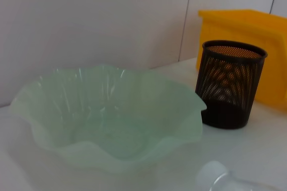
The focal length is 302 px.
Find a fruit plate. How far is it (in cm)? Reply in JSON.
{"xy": [110, 119], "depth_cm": 41.0}
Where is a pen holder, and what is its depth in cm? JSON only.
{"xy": [229, 87], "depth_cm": 38.8}
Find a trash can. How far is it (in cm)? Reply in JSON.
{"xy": [250, 33], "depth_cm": 48.0}
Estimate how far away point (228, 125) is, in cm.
40.7
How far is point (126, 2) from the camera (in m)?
0.49
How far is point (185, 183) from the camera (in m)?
0.31
